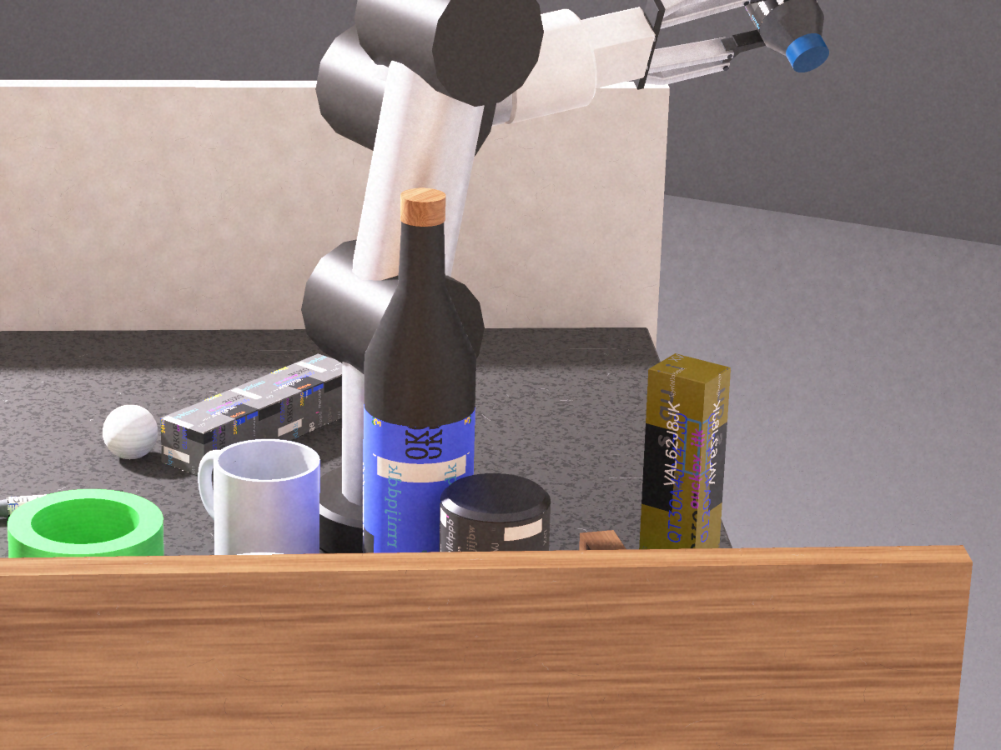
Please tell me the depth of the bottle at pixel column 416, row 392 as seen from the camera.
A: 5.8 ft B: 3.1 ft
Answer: A
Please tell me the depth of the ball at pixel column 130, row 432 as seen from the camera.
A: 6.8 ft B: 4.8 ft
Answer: A
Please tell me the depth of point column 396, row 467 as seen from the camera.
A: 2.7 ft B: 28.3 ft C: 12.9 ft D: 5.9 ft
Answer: D
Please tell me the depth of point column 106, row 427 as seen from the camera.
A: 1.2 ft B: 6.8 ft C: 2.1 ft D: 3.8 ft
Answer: B
